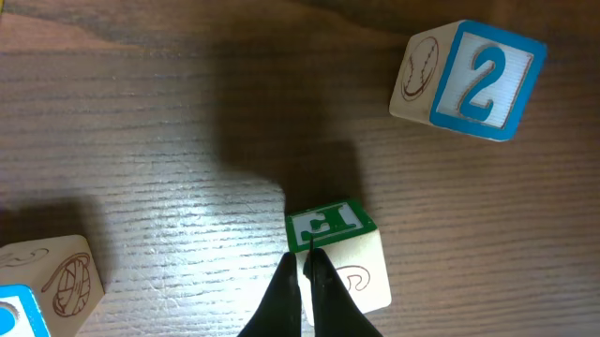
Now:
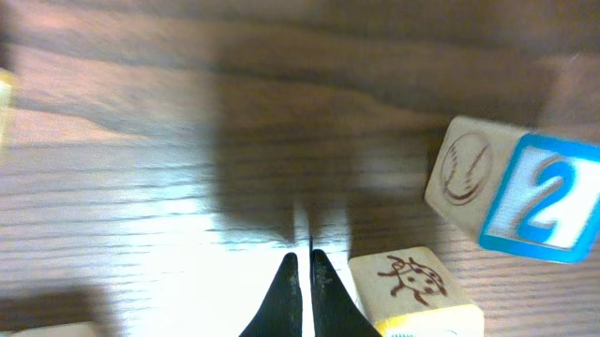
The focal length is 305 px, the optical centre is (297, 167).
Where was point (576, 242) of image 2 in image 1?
[507, 122]
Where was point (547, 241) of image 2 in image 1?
[485, 120]
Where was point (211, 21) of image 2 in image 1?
out of view
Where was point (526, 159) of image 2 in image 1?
[464, 46]
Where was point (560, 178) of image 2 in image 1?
[492, 62]
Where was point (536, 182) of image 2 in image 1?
[473, 66]
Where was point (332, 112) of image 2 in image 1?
[307, 29]
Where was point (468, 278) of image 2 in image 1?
[428, 190]
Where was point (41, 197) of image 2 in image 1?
[35, 106]
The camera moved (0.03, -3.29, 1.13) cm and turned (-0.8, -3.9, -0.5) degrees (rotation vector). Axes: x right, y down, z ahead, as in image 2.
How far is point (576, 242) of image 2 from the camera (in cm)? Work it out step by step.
Match in image 1: (507, 122)
Lens distortion: small
Corrected for the turn = (507, 122) rotated by (0.8, 3.9, 0.5) degrees = (540, 117)
Disparity in y = 117 - 242 = -125 px
Pixels from centre = 117 - 167 = -50 px
Depth = (focal length * move down - pixels from centre * move ahead) / disparity = (305 * (-3.29) - (-50) * 1.13) / (-125) = (-1003.45 - (-56.5)) / (-125) = -946.95 / (-125) = 7.6 cm
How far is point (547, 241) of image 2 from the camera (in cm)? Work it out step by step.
Match in image 1: (485, 120)
Lens distortion: small
Corrected for the turn = (485, 120) rotated by (0.8, 3.9, 0.5) degrees = (516, 115)
Disparity in y = 115 - 241 = -126 px
Pixels from centre = 115 - 167 = -52 px
Depth = (focal length * move down - pixels from centre * move ahead) / disparity = (305 * (-3.29) - (-52) * 1.13) / (-126) = (-1003.45 - (-58.76)) / (-126) = -944.69 / (-126) = 7.5 cm
